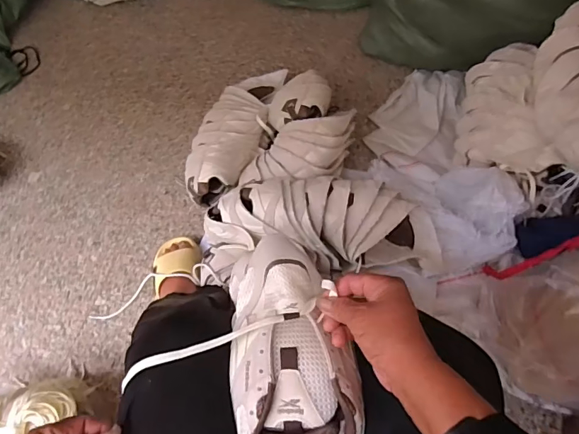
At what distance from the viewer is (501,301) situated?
0.813 meters

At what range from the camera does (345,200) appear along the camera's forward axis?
2.725ft

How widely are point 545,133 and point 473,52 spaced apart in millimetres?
363

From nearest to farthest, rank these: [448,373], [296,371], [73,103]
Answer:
[448,373]
[296,371]
[73,103]

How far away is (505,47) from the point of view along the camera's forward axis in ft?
3.322

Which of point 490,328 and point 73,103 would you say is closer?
point 490,328

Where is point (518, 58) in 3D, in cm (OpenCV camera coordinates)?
(48.0, -33.9, 97.5)

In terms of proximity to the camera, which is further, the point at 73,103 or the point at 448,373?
the point at 73,103

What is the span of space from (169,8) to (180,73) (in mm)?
321

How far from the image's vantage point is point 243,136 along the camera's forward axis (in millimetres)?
1007

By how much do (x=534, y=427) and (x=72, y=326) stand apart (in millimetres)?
852

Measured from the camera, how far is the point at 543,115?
78.1 cm

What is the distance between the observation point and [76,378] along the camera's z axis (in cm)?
81.6

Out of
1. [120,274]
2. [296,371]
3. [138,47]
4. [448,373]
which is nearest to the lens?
[448,373]

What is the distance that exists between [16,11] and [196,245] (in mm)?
1080

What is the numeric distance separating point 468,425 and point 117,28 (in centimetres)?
147.1

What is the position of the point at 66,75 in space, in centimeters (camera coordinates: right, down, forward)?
(-68.8, -43.6, 125.0)

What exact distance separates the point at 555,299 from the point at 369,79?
0.740m

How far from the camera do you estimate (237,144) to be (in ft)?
3.241

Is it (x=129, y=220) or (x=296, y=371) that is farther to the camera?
(x=129, y=220)

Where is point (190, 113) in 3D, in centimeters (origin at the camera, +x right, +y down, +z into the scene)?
(-27.7, -28.7, 117.1)

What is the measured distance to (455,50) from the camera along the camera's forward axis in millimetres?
1089

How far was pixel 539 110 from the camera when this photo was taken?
0.781 metres
